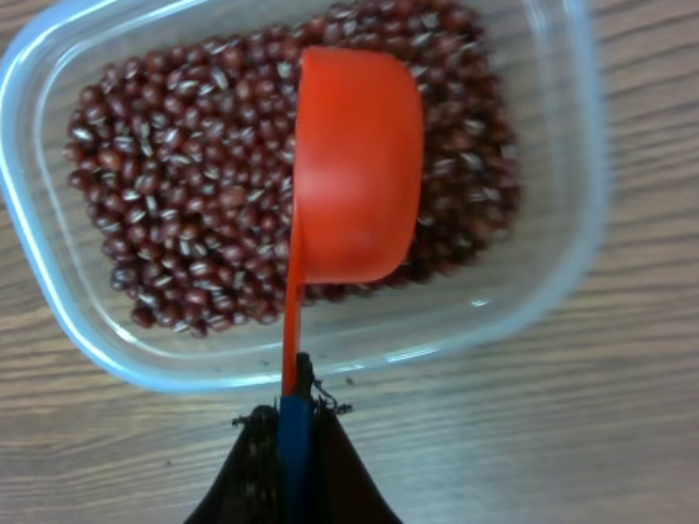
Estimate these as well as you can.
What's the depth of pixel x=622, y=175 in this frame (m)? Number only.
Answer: 0.192
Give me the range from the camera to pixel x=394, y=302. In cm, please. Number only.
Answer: 20.8
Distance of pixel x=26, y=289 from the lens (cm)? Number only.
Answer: 21.1
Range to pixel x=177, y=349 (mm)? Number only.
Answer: 215
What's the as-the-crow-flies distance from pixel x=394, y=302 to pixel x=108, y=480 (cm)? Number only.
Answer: 17.9
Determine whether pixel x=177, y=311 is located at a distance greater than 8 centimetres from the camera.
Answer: Yes.
